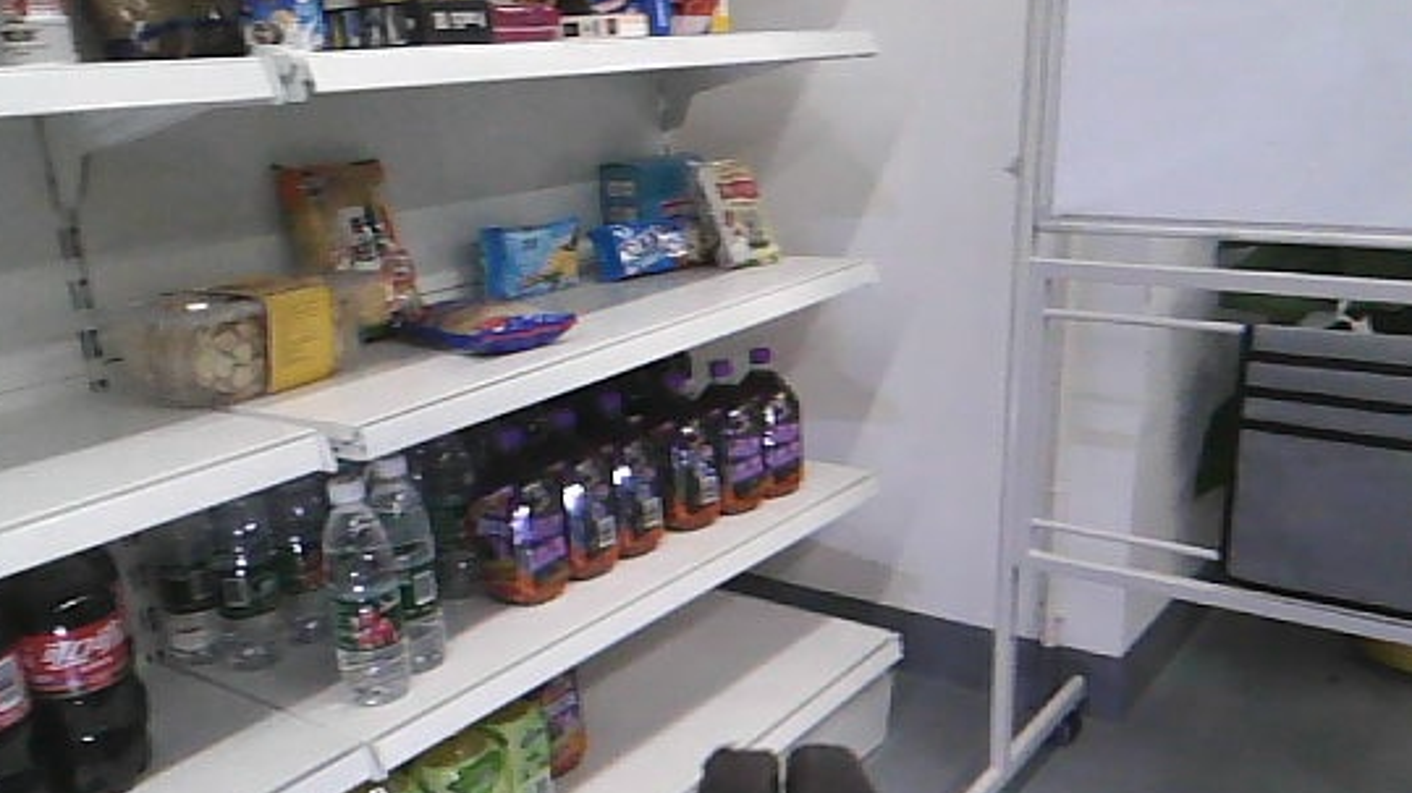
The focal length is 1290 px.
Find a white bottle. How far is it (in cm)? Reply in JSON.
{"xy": [368, 618], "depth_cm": 121.4}
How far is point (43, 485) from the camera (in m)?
0.973
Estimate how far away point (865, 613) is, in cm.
216.5
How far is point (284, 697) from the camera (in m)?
1.274
